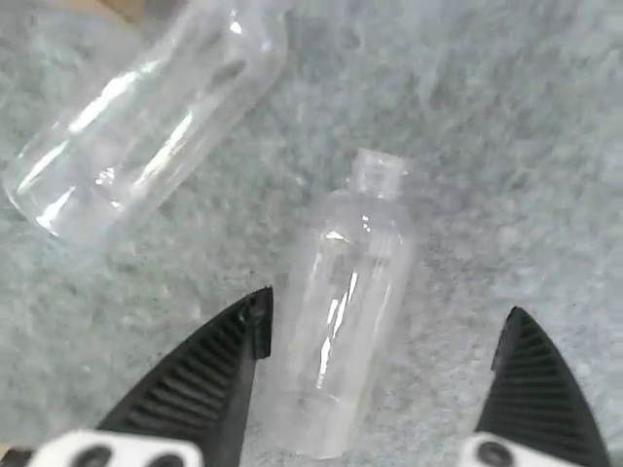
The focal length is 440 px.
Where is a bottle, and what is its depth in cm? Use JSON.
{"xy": [353, 255], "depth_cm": 17.8}
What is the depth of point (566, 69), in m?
0.17
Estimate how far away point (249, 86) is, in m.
0.16
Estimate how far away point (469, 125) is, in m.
0.17
